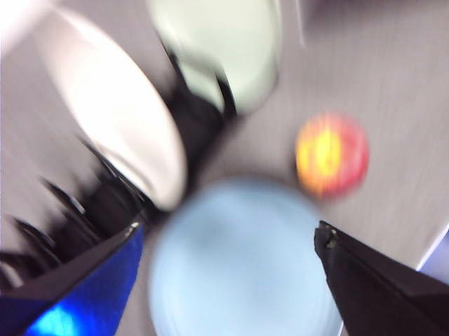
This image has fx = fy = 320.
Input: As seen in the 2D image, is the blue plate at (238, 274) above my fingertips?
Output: no
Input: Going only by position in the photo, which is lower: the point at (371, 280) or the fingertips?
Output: the point at (371, 280)
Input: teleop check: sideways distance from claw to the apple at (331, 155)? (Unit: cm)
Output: right: 8.8
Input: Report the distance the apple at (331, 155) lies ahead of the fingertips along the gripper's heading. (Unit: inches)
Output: 5.8
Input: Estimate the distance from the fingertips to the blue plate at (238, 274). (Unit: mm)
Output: 211
